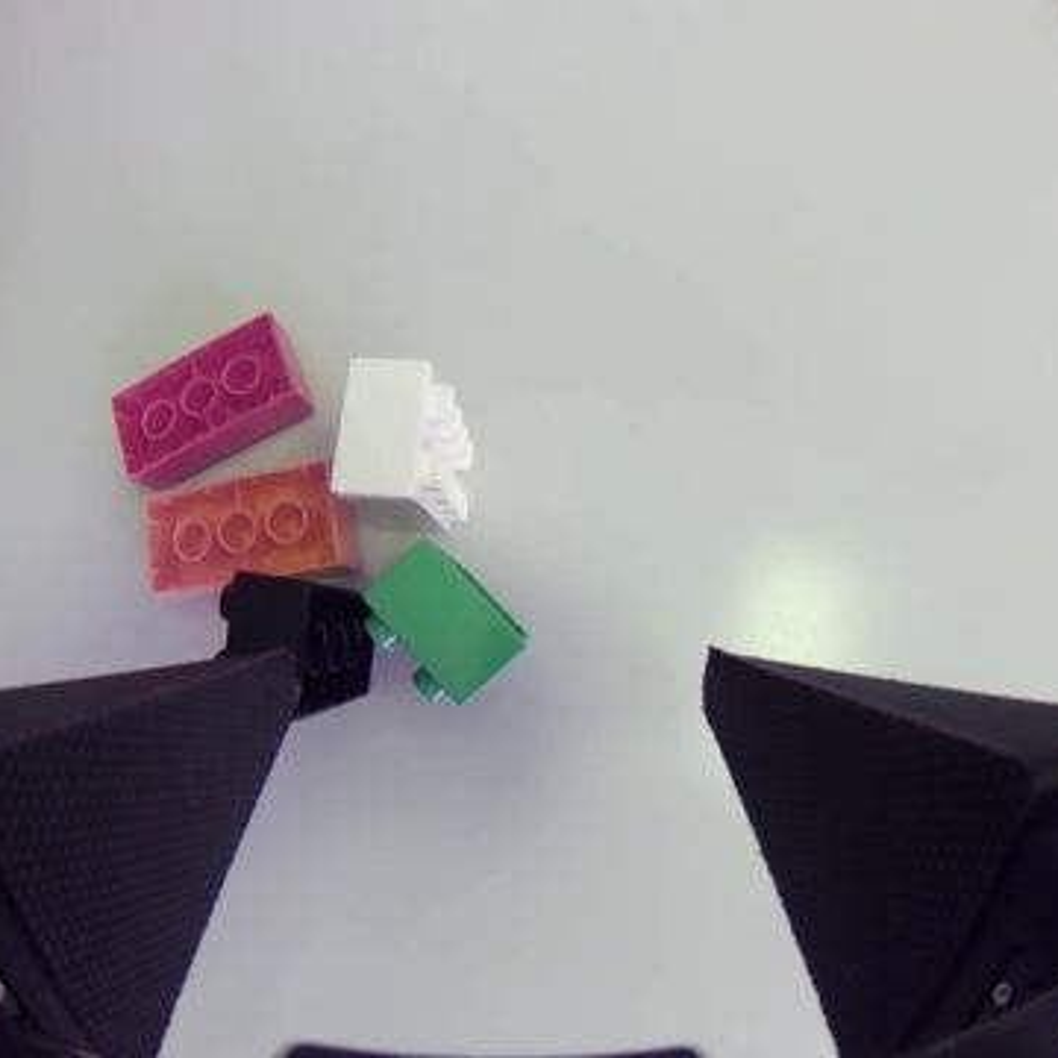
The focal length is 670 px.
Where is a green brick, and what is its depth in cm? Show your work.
Location: (448, 621)
Edge pixels: (388, 570), (489, 680)
Size in pixels = √((489 − 388)² + (680 − 570)²) = 149 px
Actual size ≈ 3.1 cm
Distance = focal length × actual size / size in pixels = 670 × 3.1 / 149 = 13.9 cm
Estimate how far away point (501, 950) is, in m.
0.17
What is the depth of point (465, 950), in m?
0.18
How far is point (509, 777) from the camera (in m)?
0.19
